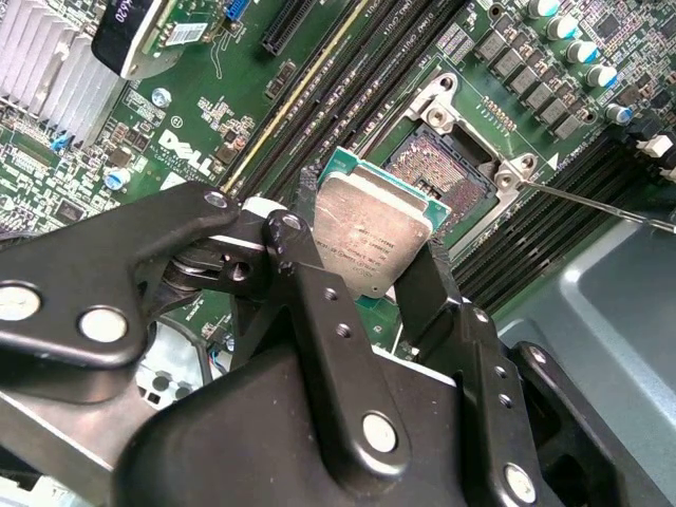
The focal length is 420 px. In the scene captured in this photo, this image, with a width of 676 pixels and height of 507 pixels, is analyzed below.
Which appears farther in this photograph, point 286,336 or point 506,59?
point 506,59

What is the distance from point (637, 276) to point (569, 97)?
0.295 ft

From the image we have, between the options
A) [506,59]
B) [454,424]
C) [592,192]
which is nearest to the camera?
[454,424]

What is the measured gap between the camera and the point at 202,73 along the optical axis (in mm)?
176

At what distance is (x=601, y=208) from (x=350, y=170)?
0.424 ft

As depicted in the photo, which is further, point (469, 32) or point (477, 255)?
point (477, 255)

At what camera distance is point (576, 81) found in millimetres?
181

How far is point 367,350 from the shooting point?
7.9cm

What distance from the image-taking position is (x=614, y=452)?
8.8 centimetres

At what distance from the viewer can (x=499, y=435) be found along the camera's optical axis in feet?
0.250

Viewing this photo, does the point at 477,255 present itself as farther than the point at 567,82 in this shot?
Yes

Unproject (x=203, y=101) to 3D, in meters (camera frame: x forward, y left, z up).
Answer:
(0.182, 0.058, 0.065)

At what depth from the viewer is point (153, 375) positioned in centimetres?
27.4

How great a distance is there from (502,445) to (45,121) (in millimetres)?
215

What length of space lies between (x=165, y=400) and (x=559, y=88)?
11.24 inches

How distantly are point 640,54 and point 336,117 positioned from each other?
132 mm

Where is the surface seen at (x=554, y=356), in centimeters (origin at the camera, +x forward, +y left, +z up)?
(20.4, -10.7, -5.2)

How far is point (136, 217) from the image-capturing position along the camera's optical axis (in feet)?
0.281

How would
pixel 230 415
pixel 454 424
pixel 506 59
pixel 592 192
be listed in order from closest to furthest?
pixel 230 415
pixel 454 424
pixel 506 59
pixel 592 192

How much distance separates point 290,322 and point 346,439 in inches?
1.35

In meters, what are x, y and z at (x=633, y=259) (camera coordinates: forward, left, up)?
(0.202, -0.145, -0.004)

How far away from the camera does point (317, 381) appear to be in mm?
70

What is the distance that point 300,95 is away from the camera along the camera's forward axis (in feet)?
0.590
